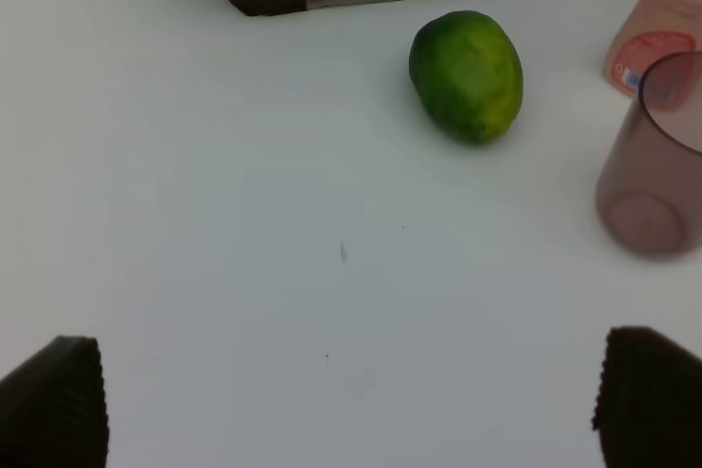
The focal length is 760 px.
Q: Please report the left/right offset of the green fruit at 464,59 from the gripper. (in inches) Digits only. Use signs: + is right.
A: 3.0
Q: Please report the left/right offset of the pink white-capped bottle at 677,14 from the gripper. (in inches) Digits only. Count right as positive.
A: 7.6
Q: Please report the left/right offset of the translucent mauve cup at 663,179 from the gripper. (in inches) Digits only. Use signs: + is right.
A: 6.3
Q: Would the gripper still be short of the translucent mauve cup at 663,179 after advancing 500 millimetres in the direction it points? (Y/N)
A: N
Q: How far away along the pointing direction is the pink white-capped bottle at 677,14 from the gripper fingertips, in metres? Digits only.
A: 0.327
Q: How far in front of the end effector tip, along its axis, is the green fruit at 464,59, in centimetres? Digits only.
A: 32.8
